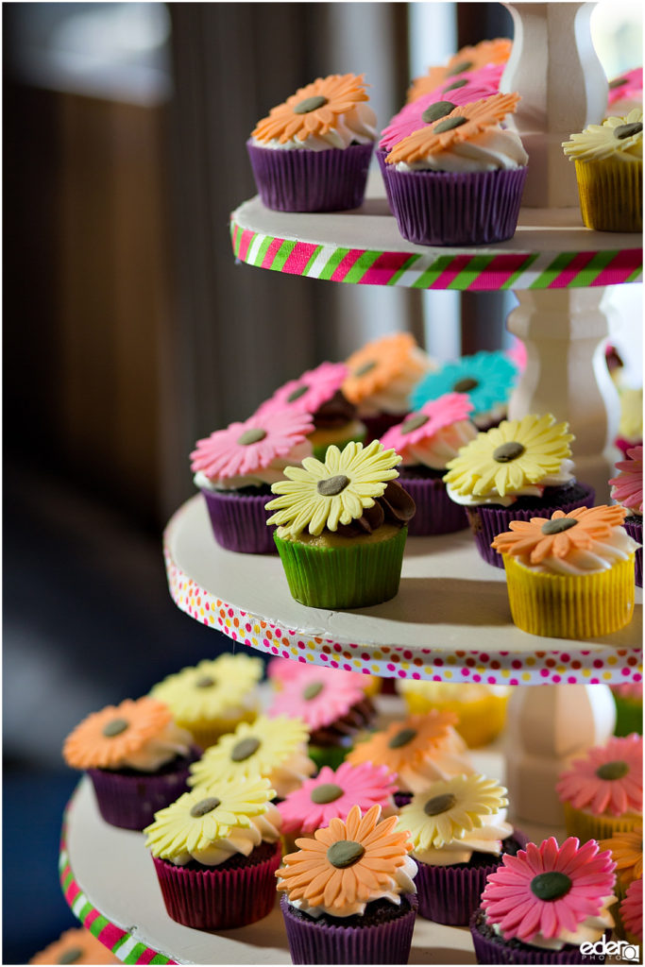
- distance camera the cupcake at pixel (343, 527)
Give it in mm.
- 920 millimeters
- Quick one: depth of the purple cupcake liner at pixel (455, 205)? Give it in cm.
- 88.3 centimeters
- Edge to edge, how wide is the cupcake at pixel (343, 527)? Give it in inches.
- 2.7 inches
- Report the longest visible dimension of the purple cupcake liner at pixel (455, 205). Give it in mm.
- 62 millimeters
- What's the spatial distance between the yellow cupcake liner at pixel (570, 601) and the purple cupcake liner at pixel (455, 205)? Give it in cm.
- 19.7 centimeters
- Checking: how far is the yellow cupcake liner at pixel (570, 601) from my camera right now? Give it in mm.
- 875 millimeters
